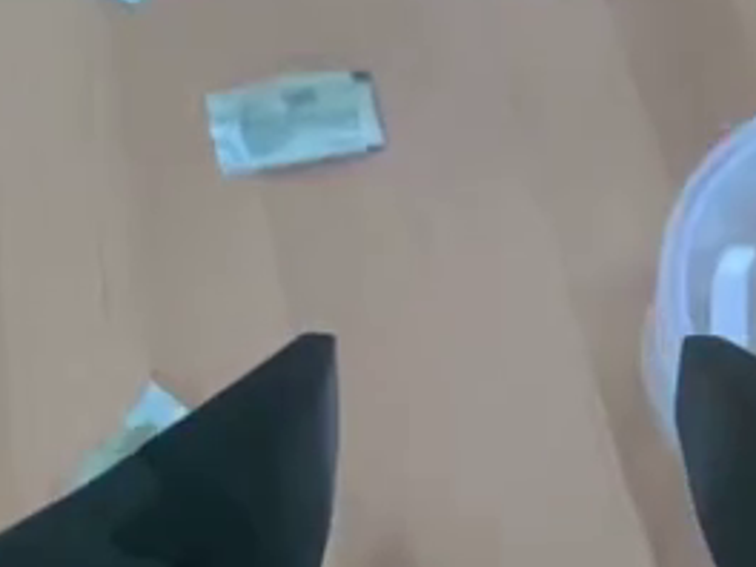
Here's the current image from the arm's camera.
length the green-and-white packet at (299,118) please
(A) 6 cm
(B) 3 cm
A
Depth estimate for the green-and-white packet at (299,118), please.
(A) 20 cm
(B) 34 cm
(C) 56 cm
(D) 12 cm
B
